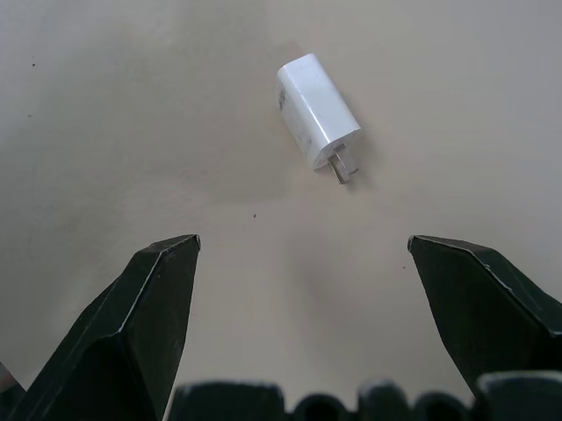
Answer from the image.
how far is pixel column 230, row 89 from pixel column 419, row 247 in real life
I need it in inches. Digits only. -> 4.0
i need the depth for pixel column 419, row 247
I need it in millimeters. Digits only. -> 94
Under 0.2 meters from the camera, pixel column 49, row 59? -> Yes.
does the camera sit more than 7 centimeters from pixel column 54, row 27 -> Yes.
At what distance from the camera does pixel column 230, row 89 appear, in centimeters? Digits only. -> 14.8
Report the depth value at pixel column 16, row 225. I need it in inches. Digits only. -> 5.1
